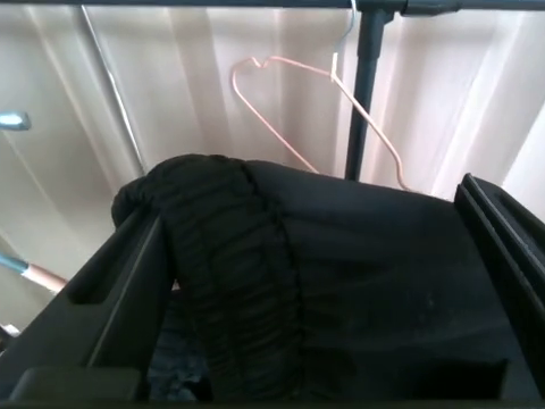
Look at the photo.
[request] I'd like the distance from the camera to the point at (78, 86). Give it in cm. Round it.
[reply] 67
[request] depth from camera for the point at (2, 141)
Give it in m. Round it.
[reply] 0.76
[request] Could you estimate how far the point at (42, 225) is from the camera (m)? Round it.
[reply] 0.93
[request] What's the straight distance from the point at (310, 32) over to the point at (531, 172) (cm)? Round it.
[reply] 56
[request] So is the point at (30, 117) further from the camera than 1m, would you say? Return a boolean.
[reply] False
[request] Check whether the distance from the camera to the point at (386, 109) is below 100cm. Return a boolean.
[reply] True
